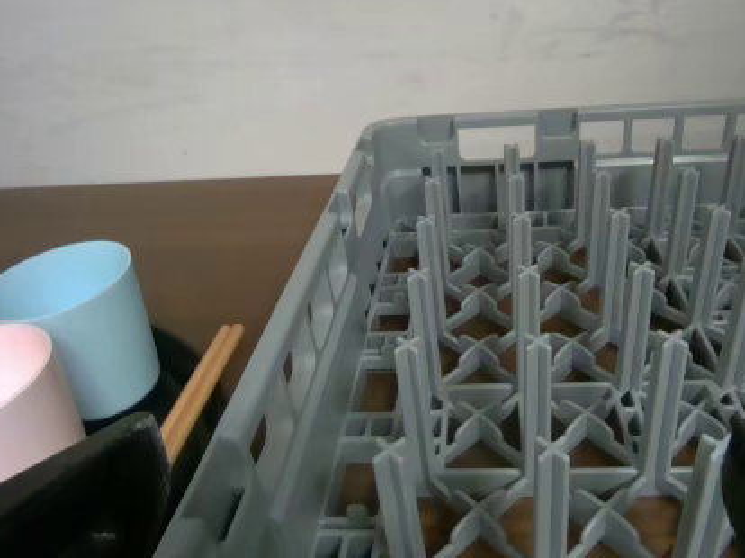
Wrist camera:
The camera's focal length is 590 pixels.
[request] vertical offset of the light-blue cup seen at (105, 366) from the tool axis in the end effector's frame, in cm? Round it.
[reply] down 13cm
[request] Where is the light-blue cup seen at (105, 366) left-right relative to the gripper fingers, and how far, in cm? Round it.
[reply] left 19cm
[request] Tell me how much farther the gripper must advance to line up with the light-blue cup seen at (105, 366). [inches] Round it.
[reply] 7in
